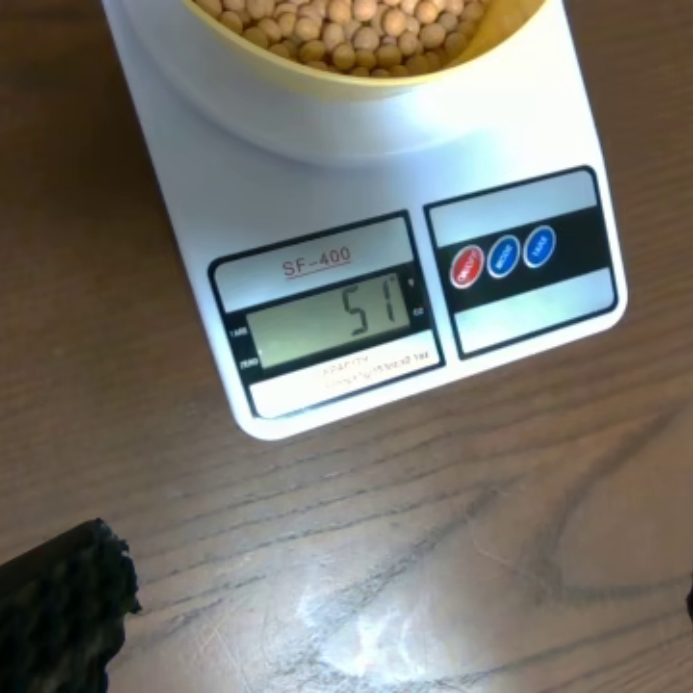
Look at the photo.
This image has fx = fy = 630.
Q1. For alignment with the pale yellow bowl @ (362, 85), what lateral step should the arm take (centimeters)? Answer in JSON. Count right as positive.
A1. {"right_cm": -1.2}

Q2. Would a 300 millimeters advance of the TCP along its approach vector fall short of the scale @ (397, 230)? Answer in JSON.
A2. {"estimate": false}

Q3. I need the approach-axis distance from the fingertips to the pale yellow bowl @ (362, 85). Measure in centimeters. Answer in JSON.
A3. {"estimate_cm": 8.6}

